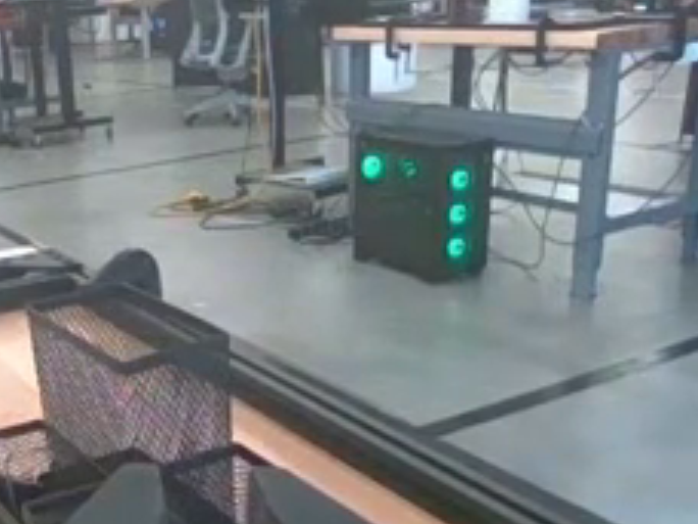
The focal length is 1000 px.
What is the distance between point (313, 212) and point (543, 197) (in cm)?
86.3

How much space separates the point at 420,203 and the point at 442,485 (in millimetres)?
3062

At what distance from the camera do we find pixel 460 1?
3.584 meters

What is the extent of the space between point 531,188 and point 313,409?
3540 mm

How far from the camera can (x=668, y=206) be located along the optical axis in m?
3.824

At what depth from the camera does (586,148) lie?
11.055 feet

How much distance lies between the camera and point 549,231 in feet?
12.936

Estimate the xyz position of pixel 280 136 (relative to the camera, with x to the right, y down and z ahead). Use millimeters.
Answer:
(-320, -552, 4515)

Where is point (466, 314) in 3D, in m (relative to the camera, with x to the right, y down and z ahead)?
(0.350, 0.169, 3.282)

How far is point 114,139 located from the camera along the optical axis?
485.2 centimetres

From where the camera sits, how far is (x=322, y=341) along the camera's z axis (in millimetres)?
3025

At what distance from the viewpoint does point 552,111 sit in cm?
371.5

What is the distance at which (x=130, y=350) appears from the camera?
1.407ft

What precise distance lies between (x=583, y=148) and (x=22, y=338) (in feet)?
9.374

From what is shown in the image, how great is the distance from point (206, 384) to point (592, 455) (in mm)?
2093

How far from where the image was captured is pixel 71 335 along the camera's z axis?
438 millimetres

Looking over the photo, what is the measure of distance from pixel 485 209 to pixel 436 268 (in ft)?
0.817

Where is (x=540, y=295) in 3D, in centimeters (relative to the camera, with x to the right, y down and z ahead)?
(59.4, 11.8, 345.0)
